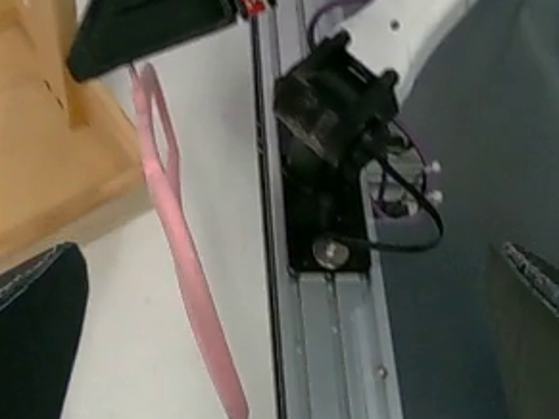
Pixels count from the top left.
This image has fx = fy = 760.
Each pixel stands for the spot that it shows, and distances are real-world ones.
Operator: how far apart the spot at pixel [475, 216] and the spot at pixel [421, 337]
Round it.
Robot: 13 cm
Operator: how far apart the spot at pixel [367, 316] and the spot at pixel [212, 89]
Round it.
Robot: 25 cm
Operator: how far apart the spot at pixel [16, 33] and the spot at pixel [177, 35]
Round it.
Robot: 40 cm
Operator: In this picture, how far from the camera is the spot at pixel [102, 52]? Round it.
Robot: 33 cm
